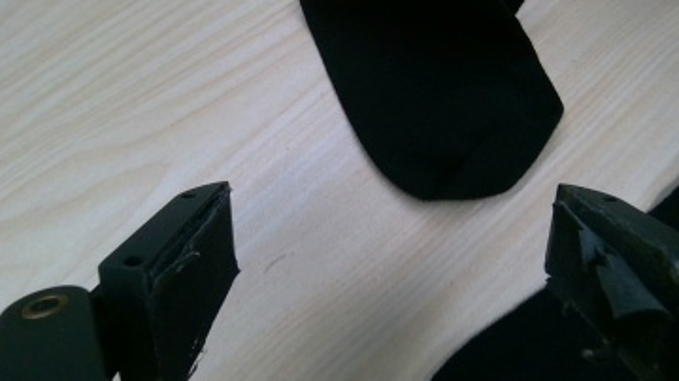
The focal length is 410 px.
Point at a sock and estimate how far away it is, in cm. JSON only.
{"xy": [447, 95], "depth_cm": 16.4}
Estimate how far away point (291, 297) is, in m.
0.14
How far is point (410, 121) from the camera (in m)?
0.16
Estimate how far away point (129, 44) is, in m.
0.18
